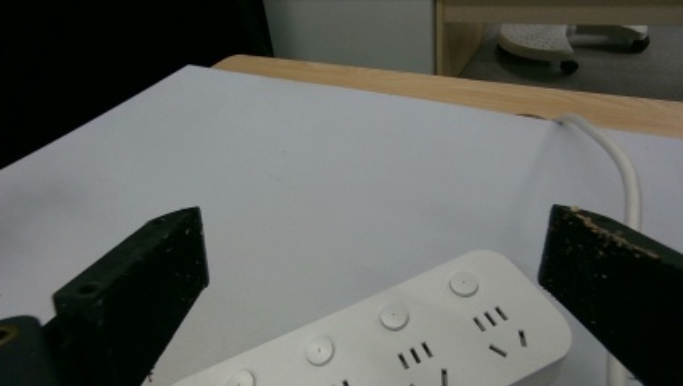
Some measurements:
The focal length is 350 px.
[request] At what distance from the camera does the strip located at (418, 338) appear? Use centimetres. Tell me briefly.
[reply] Close to 17.3 centimeters.
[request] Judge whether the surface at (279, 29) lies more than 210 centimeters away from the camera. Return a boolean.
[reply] false
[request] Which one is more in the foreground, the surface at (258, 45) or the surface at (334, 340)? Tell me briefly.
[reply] The surface at (334, 340), it seems.
